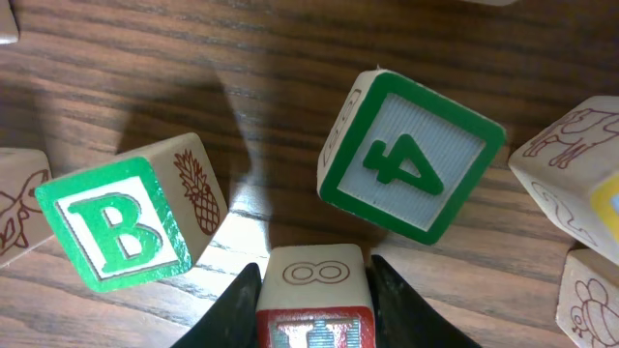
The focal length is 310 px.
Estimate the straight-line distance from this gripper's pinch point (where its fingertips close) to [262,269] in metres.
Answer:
0.021

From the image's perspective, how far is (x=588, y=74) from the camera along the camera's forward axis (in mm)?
87

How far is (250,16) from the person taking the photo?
3.41 inches

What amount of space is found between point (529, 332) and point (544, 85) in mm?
87

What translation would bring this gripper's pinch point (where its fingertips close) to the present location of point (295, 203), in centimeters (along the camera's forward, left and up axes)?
(0.7, 0.3, 2.5)

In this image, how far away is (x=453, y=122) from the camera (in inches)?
2.48

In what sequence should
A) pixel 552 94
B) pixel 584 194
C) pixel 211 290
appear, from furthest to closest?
pixel 211 290 > pixel 552 94 > pixel 584 194

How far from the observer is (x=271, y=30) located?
87 millimetres

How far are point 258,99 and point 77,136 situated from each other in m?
0.060

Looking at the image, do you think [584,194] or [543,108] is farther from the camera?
[543,108]

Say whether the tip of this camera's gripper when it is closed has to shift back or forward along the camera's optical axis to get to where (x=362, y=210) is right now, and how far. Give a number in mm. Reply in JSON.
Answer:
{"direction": "back", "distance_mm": 26}

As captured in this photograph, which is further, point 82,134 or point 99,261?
point 82,134

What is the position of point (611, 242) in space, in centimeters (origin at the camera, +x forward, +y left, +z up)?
(7.1, -6.9, -1.6)

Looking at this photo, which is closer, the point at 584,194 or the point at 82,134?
the point at 584,194

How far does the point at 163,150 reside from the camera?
0.075 m

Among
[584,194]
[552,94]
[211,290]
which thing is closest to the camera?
[584,194]

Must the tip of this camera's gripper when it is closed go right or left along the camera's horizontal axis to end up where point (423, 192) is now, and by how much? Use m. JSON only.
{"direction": "right", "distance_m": 0.025}

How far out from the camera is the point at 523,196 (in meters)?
0.098

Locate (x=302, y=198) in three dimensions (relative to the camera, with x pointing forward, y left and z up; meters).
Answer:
(0.101, 0.001, -0.008)

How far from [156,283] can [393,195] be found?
0.093 meters

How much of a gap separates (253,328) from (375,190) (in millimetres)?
48

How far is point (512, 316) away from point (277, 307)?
0.088 meters

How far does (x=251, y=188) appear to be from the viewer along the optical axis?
0.101 m

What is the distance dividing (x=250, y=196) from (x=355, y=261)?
38mm

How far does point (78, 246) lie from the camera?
75 millimetres

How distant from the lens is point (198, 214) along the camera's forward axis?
0.272 feet

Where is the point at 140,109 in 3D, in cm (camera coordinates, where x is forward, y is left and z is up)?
(9.5, 5.1, 1.9)
